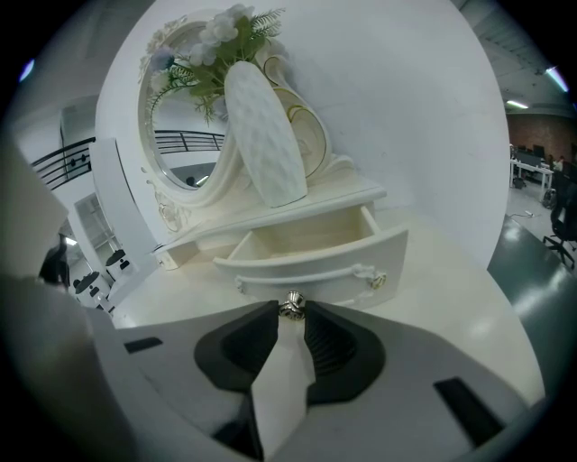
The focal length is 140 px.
**Question:** Tell me by how much the point at (x=339, y=121) is farther from the camera than the little metal knob at (x=290, y=306). Use a full sentence.
**Answer:** From the camera, the point at (x=339, y=121) is more distant than the little metal knob at (x=290, y=306) by 101 mm.

**Question:** Which has the larger depth value, the point at (x=380, y=194) or the point at (x=197, y=204)? Use a full sentence.
**Answer:** Of the two, the point at (x=380, y=194) and the point at (x=197, y=204), the farther is the point at (x=197, y=204).

**Question:** The point at (x=291, y=166) or the point at (x=221, y=206): which one is nearer the camera? Use a full sentence.
**Answer:** Of the point at (x=291, y=166) and the point at (x=221, y=206), the camera is closer to the point at (x=291, y=166).

